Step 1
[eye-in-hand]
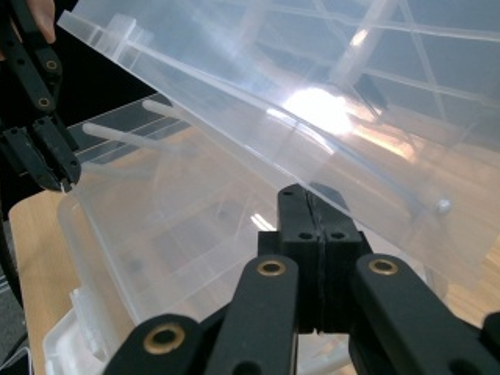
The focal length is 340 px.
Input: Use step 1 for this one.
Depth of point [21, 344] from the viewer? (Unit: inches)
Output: 44.1 inches.
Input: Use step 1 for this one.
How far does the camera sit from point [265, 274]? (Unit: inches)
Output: 2.7 inches.
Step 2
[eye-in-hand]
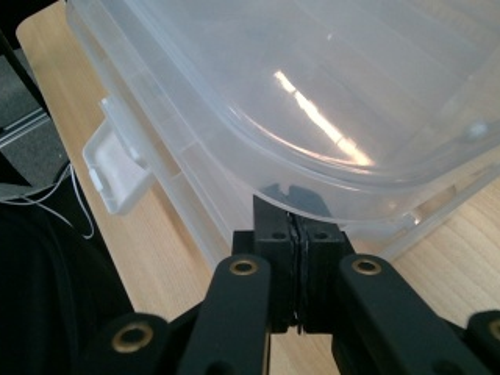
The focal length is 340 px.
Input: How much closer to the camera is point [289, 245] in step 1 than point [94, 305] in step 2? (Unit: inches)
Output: 8.8 inches.
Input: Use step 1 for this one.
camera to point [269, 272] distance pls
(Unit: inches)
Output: 2.8 inches.
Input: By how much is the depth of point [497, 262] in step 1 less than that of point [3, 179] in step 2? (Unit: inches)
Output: 5.3 inches.
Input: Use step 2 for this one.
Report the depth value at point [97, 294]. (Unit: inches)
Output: 12.3 inches.
